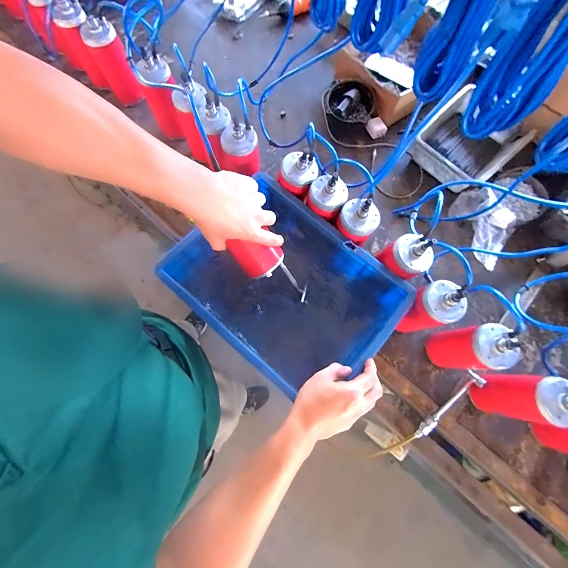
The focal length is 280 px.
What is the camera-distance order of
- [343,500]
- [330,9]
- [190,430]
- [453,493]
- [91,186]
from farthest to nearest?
[91,186] → [343,500] → [453,493] → [330,9] → [190,430]

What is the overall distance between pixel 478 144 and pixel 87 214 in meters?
1.760

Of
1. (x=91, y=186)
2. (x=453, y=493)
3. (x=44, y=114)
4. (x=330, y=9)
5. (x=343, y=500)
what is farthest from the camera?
(x=91, y=186)

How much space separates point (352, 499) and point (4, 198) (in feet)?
7.601

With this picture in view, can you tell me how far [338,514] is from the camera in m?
1.316

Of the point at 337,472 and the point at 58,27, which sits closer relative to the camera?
the point at 58,27

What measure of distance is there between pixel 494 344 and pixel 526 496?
1.159 ft

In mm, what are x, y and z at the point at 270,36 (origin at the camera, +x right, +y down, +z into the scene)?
(-43, -788, 894)

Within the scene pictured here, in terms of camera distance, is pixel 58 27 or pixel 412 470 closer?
pixel 58 27

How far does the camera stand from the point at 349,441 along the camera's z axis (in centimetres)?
140.2

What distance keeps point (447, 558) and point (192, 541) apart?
142.2cm

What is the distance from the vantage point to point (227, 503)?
13.91 inches

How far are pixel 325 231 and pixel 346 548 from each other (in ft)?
5.342

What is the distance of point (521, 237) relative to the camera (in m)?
0.722

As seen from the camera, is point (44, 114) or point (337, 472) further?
point (337, 472)

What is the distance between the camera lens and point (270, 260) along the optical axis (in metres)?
0.485

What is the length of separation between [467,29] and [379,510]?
1677 millimetres

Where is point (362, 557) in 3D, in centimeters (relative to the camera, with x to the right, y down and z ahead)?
(37.2, 128.7, 132.7)

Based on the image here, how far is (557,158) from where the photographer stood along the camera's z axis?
0.353 m

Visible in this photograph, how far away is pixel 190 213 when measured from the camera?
0.364 meters

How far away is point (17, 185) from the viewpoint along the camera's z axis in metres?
1.455

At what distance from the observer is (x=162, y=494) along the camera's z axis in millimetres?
279

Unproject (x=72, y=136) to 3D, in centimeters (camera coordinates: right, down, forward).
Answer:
(-19.8, -13.8, 26.3)
